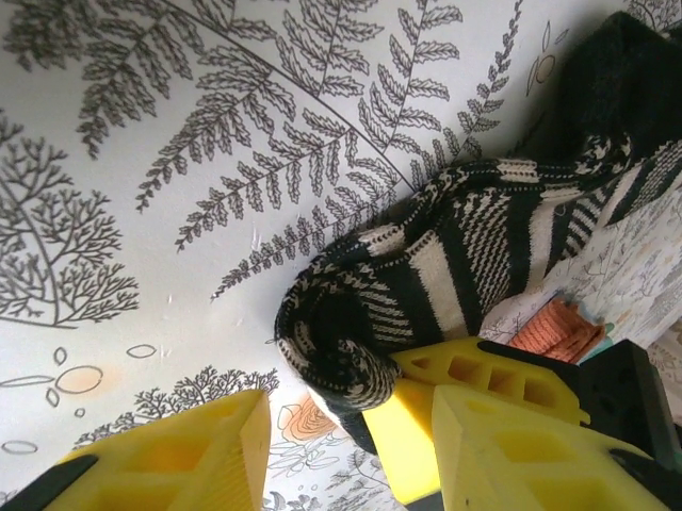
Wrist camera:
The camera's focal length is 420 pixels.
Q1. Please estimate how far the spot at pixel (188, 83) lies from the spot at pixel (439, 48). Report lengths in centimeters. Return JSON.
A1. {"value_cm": 5.6}

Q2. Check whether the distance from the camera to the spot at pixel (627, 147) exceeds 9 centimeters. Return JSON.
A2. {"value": true}

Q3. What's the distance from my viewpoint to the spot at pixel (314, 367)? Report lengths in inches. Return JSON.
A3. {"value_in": 4.0}

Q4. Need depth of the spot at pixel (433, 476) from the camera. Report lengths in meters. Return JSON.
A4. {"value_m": 0.117}

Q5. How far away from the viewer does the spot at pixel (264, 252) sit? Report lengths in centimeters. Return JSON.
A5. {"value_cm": 10.1}

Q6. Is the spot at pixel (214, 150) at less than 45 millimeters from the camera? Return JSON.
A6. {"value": false}

